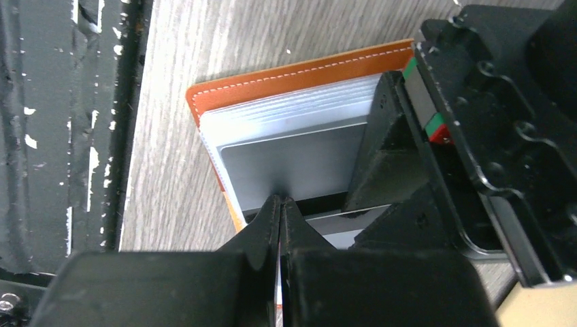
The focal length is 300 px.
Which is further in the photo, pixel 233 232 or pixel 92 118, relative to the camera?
pixel 233 232

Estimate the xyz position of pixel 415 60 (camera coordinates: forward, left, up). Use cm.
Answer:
(8.9, -4.0, 3.3)

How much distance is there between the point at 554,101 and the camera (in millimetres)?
69

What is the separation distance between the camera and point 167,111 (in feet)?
0.453

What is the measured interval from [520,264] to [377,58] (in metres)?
0.093

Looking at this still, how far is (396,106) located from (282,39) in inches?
2.29

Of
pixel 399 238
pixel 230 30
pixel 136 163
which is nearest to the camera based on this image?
pixel 399 238

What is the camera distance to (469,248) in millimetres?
66

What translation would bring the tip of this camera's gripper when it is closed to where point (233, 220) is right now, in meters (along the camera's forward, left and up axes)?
(0.020, 0.027, -0.012)

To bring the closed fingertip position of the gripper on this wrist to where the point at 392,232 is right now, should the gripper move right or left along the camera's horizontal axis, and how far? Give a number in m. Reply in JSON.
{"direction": "right", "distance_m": 0.039}

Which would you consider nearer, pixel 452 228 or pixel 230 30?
pixel 452 228

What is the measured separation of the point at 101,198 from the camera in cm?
15.9

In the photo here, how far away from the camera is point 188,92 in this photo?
130 millimetres

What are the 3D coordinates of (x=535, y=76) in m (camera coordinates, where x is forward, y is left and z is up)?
(0.073, -0.063, 0.023)

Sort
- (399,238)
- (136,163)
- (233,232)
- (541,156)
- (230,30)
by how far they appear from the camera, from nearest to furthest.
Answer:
(541,156) → (399,238) → (230,30) → (136,163) → (233,232)

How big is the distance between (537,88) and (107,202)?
0.187 metres

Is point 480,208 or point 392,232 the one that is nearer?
point 480,208

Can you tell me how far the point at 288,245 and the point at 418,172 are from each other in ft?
0.223

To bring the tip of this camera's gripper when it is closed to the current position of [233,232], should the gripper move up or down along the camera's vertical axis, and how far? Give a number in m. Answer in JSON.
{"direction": "down", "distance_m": 0.021}

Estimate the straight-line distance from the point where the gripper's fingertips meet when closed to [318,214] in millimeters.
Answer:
22

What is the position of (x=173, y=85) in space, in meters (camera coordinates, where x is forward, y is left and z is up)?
(0.133, 0.051, 0.037)

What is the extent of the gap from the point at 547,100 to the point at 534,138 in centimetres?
1.5

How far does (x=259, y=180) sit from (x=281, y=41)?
2.49 inches

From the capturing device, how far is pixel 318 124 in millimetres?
128

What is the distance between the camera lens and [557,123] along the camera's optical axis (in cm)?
6.6

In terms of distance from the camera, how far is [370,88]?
12.1cm

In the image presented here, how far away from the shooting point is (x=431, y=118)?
81mm
